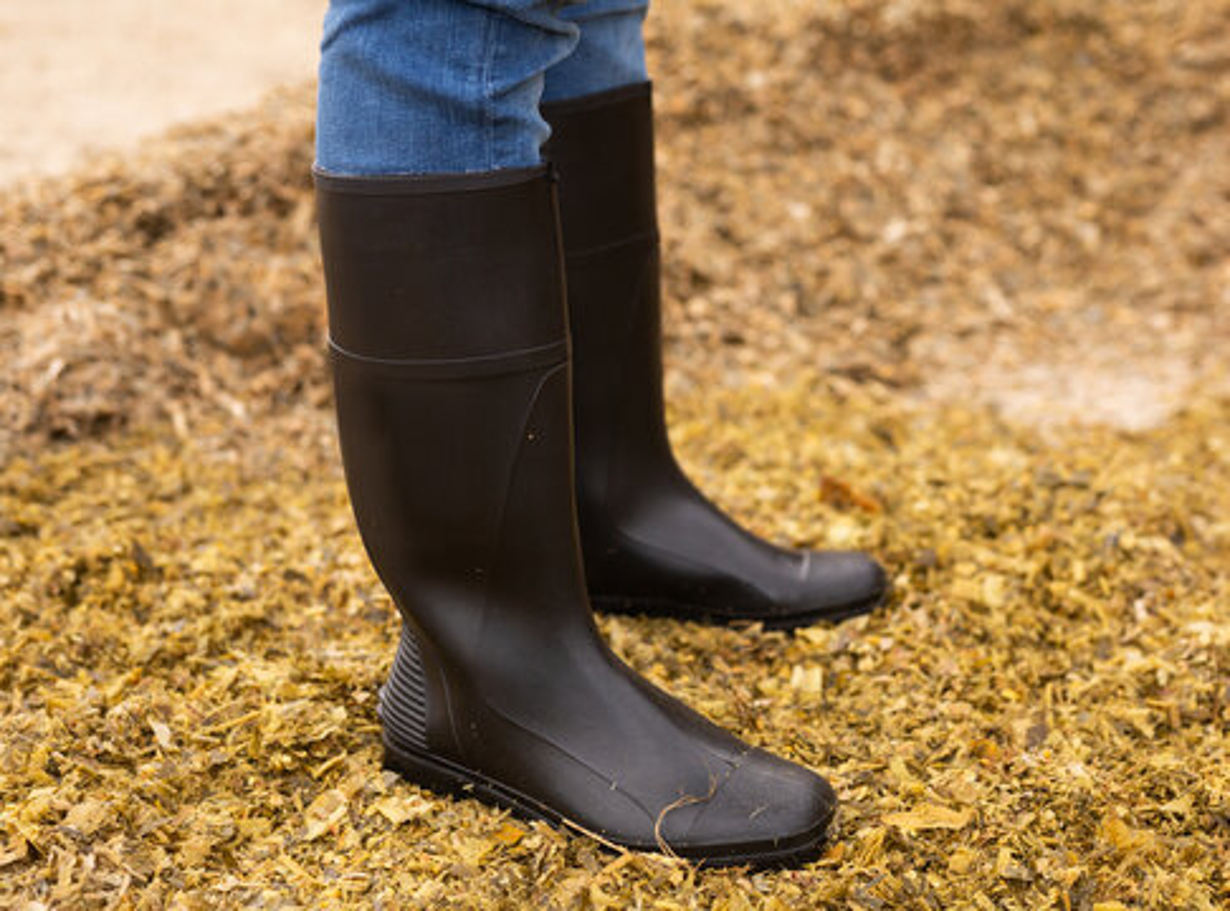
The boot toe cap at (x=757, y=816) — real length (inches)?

4.1 in

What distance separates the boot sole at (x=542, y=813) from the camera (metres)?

1.208 m

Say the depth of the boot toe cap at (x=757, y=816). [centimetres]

117.4 cm

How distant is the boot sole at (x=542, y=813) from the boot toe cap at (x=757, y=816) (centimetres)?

13.4 cm

